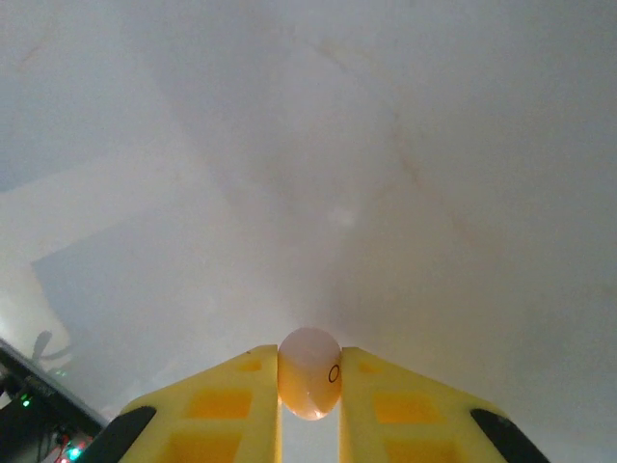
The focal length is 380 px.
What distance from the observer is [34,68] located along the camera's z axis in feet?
0.407

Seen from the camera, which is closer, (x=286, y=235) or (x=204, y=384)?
(x=204, y=384)

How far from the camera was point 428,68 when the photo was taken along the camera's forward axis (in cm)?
6.1

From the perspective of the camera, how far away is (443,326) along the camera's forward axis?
0.270 ft

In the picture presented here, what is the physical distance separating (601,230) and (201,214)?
93 mm

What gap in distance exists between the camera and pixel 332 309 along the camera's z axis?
0.099m

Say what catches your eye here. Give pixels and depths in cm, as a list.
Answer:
- grey table [318,145]: 7.9 cm

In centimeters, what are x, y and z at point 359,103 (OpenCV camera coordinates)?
(1.0, -2.4, 7.0)

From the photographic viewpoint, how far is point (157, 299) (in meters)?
0.149

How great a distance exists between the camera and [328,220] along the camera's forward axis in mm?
86

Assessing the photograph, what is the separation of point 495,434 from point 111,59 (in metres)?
0.121

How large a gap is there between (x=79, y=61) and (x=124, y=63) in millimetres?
21

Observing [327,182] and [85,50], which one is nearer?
[327,182]

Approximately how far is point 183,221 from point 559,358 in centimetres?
10.1

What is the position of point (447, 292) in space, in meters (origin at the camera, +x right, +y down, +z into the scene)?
(0.029, 0.013, 0.078)

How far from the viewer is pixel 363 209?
8.0 cm

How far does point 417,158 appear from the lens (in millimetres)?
69

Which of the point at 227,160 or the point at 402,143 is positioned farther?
the point at 227,160
